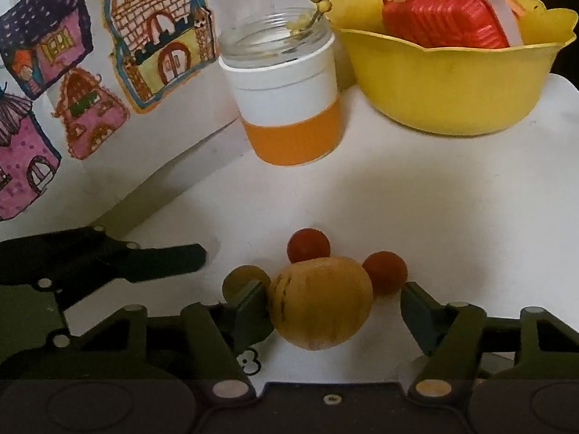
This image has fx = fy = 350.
Input: Towing the striped tan fruit at <319, 303> and the orange-and-white jar away from the lens together, is the striped tan fruit at <319, 303> the trailing one?
Output: Yes.
Input: When carrying the orange-and-white jar past obstacles, does the arm need less clearance than with the striped tan fruit at <319, 303>?
Output: No.
Input: Would a computed width ratio of the orange-and-white jar over the striped tan fruit at <319, 303> above one be a mistake?
Output: No.
